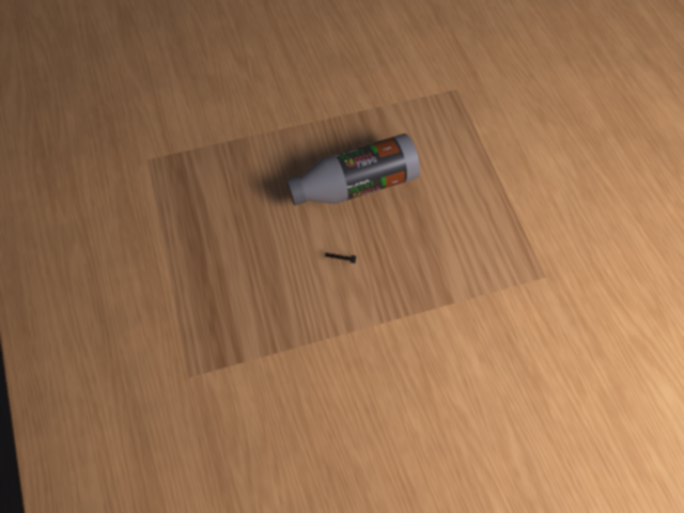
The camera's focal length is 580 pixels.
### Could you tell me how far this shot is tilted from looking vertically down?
24°

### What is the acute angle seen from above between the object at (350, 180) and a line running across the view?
20°

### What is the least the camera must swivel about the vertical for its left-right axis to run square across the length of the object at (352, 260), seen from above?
83°

